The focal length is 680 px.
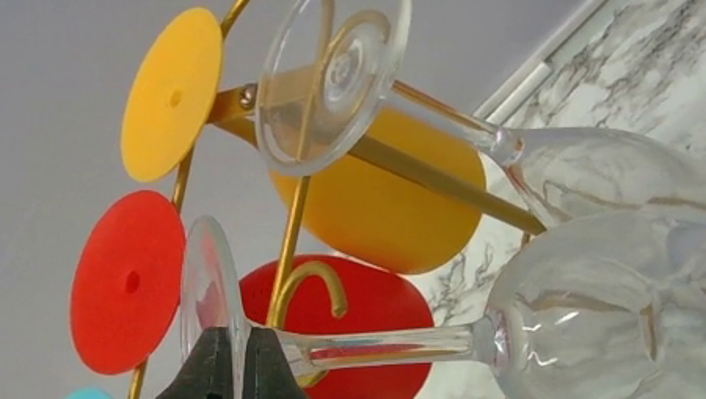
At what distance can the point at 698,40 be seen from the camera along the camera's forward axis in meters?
0.497

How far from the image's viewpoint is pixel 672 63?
50.7 centimetres

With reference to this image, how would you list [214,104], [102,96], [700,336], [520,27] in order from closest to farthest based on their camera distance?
[700,336]
[214,104]
[102,96]
[520,27]

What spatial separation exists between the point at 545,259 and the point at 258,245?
50.2cm

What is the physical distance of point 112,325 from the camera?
10.12 inches

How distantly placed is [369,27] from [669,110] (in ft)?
1.185

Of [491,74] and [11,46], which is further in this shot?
[491,74]

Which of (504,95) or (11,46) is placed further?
(504,95)

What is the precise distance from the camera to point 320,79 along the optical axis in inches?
8.38

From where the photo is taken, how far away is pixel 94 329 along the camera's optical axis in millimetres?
261

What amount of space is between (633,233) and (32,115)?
435mm

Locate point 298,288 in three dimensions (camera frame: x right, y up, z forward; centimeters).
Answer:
(-2.5, -4.1, 30.8)

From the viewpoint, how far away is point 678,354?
193 mm

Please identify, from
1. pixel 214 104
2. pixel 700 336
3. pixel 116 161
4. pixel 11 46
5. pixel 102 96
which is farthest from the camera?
pixel 116 161

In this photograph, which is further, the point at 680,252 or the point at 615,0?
the point at 615,0

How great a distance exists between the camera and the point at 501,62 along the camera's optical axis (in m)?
0.603

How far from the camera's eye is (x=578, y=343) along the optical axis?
195 mm

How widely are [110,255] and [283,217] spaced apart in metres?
0.389

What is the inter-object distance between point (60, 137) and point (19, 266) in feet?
0.521

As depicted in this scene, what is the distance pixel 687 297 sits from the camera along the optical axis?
0.642ft

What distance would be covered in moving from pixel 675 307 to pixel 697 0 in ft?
1.256

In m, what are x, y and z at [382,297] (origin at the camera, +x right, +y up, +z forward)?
(0.014, -0.049, 0.343)

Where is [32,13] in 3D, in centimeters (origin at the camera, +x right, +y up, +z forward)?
(-21.3, 12.4, 43.8)
